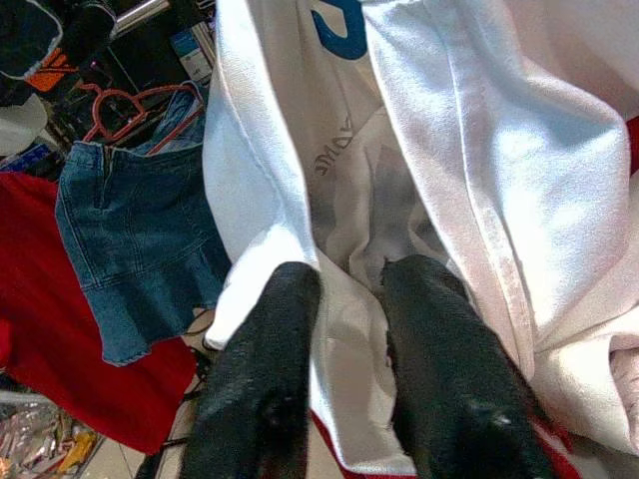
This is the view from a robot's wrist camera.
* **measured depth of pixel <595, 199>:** 0.099 metres
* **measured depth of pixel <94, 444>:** 1.239 metres
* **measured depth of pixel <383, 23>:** 0.106 metres
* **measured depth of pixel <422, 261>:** 0.094 metres
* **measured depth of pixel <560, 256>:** 0.103 metres
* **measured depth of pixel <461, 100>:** 0.104 metres
